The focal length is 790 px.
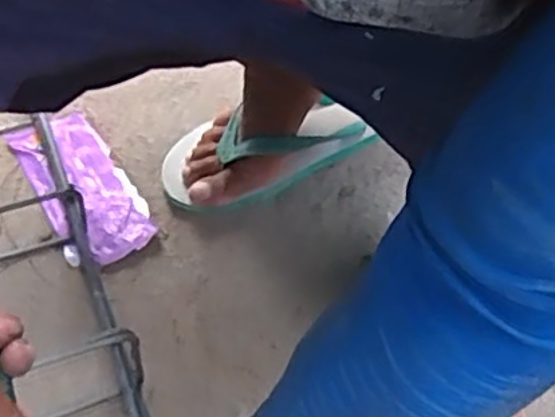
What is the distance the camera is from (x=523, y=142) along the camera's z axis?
0.222 meters

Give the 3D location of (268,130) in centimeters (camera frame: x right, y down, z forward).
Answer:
(-0.8, -7.3, 73.9)

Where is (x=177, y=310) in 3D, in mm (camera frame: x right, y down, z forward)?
(-88, 90, 697)

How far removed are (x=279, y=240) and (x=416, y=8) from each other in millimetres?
448

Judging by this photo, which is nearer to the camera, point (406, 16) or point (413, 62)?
point (406, 16)

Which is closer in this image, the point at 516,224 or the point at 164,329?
the point at 516,224

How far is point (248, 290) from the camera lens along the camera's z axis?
0.707 m

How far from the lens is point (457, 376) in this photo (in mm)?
271

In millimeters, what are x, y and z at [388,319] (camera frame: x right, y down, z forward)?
(41, 41, 291)

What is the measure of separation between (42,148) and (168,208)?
159 mm

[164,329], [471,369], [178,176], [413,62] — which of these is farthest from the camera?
[178,176]

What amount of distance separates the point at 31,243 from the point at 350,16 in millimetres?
502

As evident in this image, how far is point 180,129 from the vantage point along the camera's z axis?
820mm

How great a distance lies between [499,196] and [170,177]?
1.842 feet

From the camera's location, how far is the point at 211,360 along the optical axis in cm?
66.7

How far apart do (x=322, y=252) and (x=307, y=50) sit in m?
0.312

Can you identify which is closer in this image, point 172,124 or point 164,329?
point 164,329

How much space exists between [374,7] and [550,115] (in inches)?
4.71

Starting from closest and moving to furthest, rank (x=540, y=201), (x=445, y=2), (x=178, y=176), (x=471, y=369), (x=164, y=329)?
1. (x=540, y=201)
2. (x=471, y=369)
3. (x=445, y=2)
4. (x=164, y=329)
5. (x=178, y=176)

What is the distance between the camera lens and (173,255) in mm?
730

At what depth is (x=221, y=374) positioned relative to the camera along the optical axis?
25.91 inches

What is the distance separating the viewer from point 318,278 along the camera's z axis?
27.82 inches

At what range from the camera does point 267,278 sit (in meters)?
0.712
